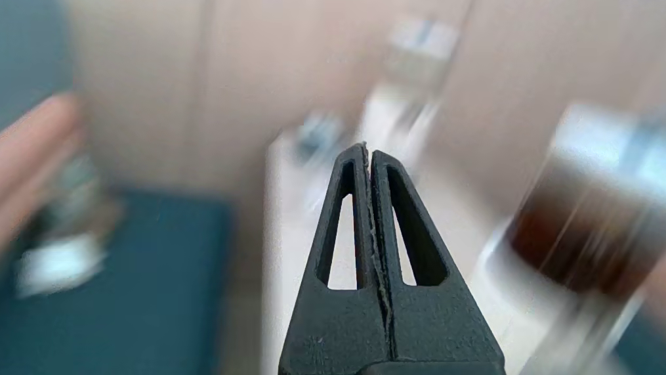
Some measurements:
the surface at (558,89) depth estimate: 1.5 meters.
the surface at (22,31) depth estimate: 0.9 meters.
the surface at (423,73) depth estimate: 1.2 meters.
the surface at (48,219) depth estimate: 1.1 meters.
